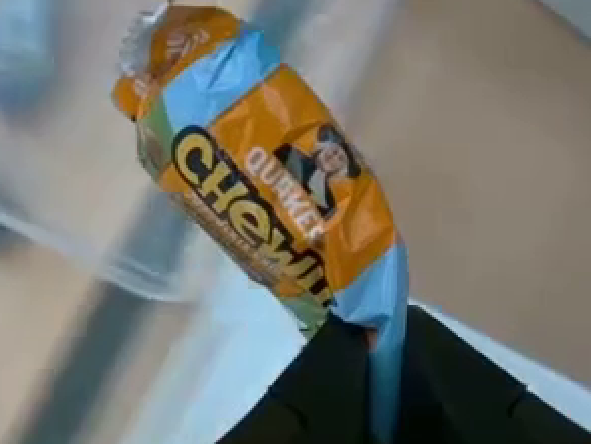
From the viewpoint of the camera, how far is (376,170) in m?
0.303

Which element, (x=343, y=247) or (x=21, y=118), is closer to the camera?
(x=343, y=247)

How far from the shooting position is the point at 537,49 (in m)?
0.315

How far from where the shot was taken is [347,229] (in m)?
0.092

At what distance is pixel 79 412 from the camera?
0.921ft

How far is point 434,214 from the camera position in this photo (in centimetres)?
29.5

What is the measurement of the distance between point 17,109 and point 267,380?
180 mm

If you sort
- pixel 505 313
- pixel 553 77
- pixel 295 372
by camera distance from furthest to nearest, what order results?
pixel 553 77 > pixel 505 313 > pixel 295 372

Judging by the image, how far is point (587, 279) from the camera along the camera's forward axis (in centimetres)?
28.3

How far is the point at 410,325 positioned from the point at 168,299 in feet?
0.690

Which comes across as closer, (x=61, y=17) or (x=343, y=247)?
(x=343, y=247)

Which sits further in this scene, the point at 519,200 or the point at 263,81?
the point at 519,200

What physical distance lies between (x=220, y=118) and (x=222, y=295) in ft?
0.678

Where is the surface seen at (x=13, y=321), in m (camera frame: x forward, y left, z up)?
(0.293, 0.128, -0.045)

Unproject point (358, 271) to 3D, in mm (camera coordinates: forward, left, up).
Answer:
(91, -9, -7)

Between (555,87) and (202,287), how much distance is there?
0.189 meters

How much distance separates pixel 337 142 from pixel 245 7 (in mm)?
257

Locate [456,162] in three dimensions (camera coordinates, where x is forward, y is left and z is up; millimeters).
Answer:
(301, -74, 27)

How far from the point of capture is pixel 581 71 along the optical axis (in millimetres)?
310

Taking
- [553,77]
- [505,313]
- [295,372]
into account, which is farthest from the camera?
[553,77]

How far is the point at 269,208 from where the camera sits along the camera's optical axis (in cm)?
9.3

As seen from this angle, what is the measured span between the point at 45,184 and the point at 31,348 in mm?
77

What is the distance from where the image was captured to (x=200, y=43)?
92 mm
